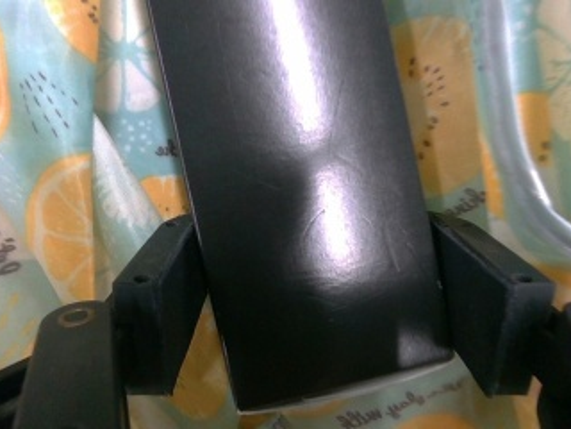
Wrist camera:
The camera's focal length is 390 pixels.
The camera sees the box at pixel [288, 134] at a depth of 82 mm.
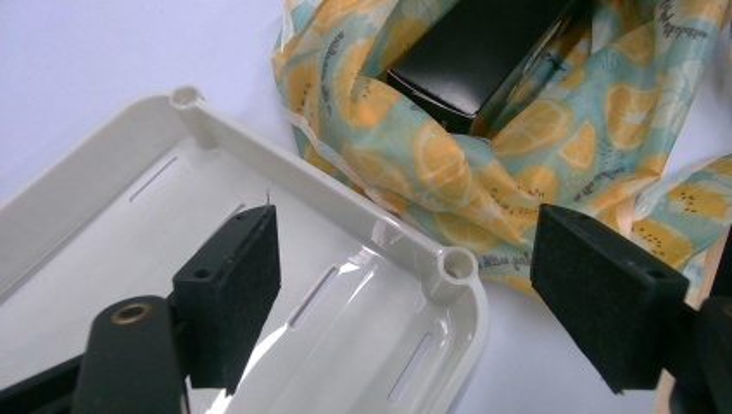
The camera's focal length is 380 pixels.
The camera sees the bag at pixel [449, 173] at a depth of 143 mm.
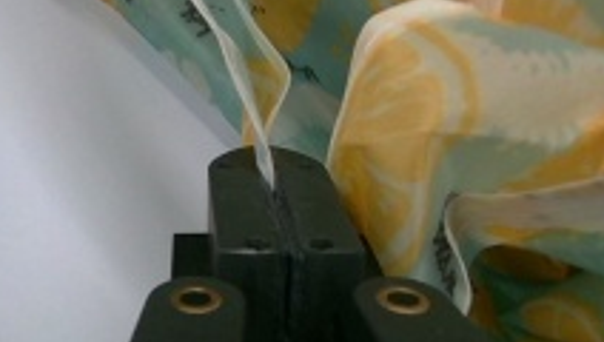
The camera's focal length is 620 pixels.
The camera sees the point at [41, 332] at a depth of 143 mm.
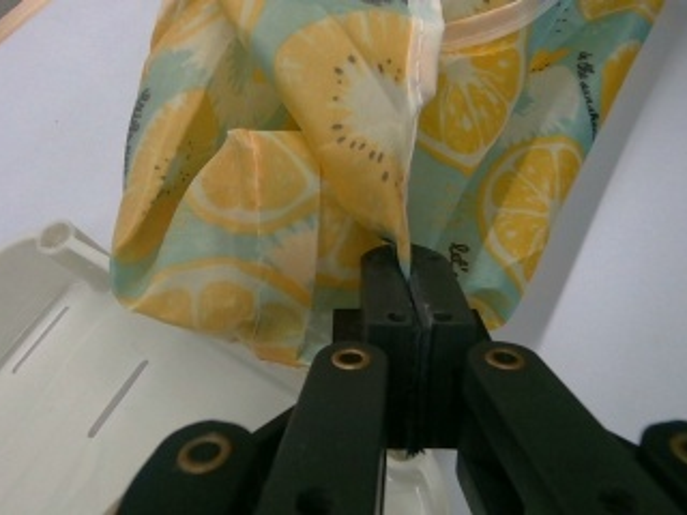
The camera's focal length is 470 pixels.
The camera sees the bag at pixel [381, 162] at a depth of 92 mm.
